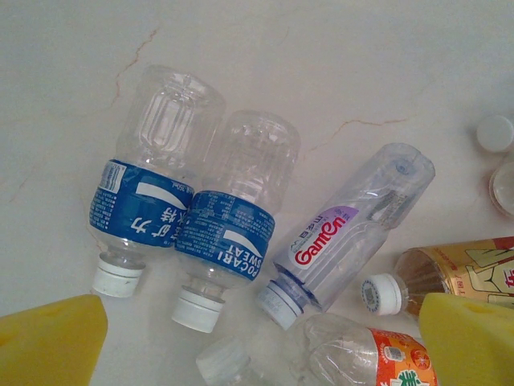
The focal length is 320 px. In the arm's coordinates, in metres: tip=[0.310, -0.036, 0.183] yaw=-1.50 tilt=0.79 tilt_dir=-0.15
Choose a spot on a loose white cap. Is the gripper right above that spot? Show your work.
Loose white cap: at (494, 133)
Where the gripper would land: (224, 302)
Offset right in the picture ≈ 0.262 m
Offset up in the picture ≈ 0.152 m
Picture right, in the arm's axes = (cos(yaw), sin(yaw)) = (cos(-1.50), sin(-1.50)) = (0.071, -0.997)
Picture up, in the arm's axes = (-sin(yaw), cos(yaw)) = (0.997, 0.071)
Move = offset right × picture right + offset up × picture up = 0.262 × (0.071, -0.997) + 0.152 × (0.997, 0.071) = (0.170, -0.250) m
New position = tip + move = (0.310, -0.036) + (0.170, -0.250) = (0.480, -0.286) m
Length of the move = √(0.170² + (-0.250)²) = 0.302 m
Lined up (within 0.02 m)? 0.302 ≥ 0.02, so no
